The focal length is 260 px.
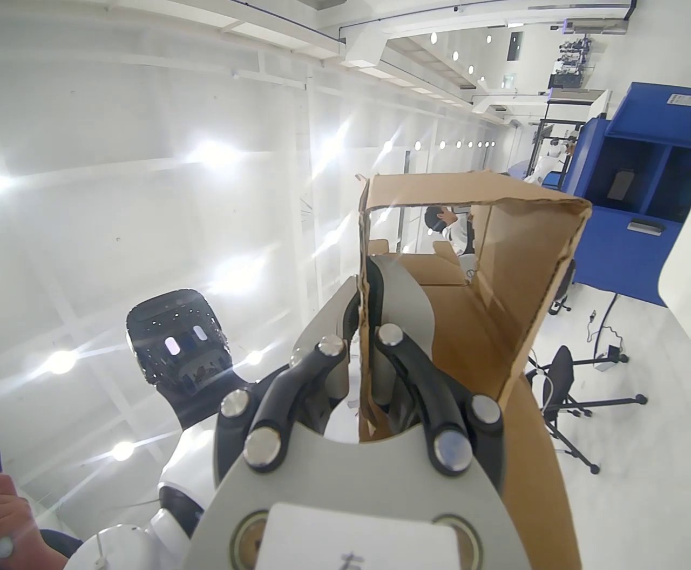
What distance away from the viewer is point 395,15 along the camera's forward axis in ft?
11.811

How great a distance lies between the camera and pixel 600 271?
1.016 meters

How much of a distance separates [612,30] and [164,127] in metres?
6.477

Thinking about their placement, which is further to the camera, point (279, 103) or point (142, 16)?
point (279, 103)

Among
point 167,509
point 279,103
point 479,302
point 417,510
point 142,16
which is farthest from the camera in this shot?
point 279,103

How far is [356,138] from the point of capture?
4.557 m

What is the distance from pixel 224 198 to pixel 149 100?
47.09 inches

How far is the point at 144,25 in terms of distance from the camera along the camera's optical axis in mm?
2180

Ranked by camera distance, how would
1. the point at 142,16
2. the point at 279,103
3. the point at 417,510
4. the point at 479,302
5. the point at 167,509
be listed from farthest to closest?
the point at 279,103 > the point at 142,16 > the point at 167,509 > the point at 479,302 > the point at 417,510

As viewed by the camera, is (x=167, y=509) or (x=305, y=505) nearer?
(x=305, y=505)

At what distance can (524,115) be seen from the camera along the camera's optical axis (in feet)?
19.144

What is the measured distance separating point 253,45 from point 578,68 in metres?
5.612

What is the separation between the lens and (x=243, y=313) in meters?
3.675

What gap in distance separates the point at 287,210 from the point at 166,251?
1.707m

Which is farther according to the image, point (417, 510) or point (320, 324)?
point (320, 324)

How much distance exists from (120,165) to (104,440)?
3005 millimetres

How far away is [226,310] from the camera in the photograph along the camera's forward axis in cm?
348.2

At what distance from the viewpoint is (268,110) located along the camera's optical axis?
334.0cm

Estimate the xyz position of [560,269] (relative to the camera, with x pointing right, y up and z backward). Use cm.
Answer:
(8.8, -0.1, -10.7)

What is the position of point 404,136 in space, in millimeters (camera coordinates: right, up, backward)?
(1087, 2805, -5479)

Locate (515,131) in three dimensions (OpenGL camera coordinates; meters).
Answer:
(3.937, 3.331, -6.172)

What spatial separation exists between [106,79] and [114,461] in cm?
398.7

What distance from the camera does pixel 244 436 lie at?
6.3 cm
